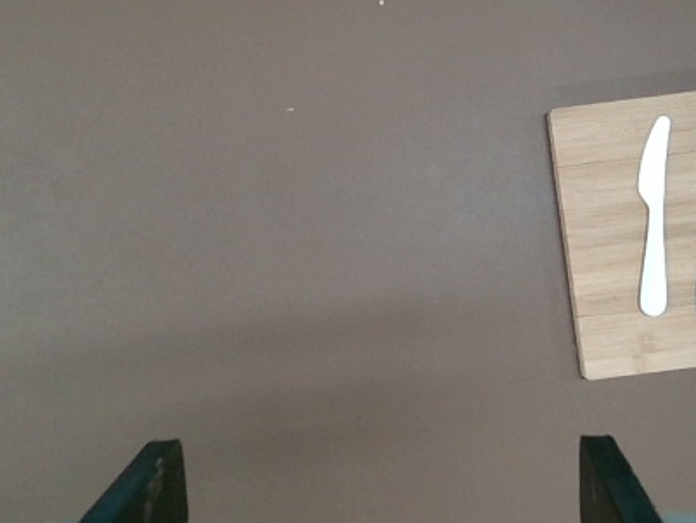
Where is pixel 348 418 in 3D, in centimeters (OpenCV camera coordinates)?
(0.2, 13.7, 60.6)

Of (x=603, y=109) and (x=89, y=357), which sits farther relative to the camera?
(x=89, y=357)

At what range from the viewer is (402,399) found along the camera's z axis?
0.60m

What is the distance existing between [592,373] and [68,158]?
0.51m

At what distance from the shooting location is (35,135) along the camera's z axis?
635mm

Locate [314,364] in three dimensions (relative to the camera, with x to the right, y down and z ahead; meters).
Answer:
(-0.028, 0.090, 0.609)

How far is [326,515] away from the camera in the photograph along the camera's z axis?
61.1 centimetres

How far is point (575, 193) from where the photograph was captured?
1.837 ft

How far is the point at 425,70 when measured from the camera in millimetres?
589

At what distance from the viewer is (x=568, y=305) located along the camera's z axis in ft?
1.90

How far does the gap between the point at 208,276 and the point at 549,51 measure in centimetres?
36.7

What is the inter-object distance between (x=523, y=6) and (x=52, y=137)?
1.457 feet

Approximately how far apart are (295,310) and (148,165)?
187mm

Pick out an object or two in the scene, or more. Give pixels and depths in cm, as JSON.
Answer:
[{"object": "wooden cutting board", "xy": [612, 309], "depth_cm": 56.1}]

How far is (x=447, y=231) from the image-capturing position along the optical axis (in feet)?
1.94

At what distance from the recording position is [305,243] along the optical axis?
60.7 cm

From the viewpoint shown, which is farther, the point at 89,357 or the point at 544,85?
the point at 89,357
